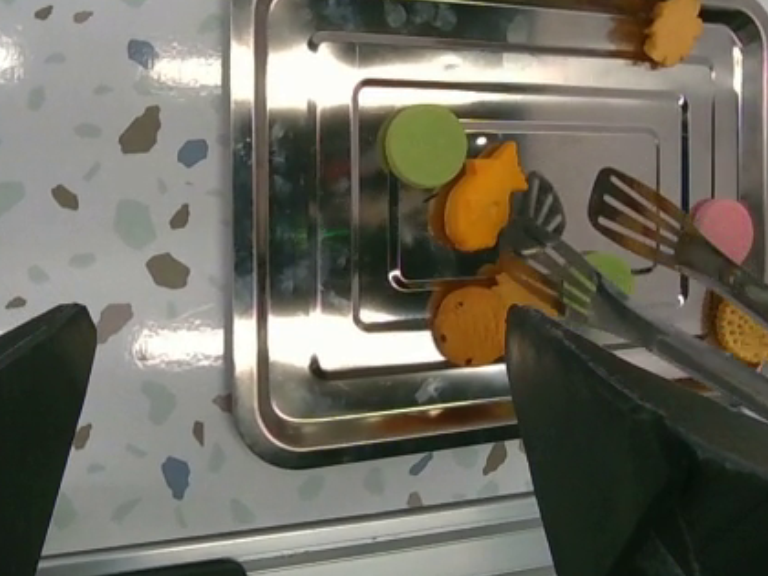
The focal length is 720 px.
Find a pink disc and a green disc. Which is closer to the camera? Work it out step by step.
Pink disc: pixel (723, 220), depth ≈ 43.8 cm
Green disc: pixel (423, 136), depth ≈ 37.0 cm
Depths: 37.0 < 43.8
Answer: green disc
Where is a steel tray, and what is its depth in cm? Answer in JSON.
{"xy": [346, 35], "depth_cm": 36.3}
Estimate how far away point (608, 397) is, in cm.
9.3
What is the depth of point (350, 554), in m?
0.37
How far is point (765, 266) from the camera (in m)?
0.45
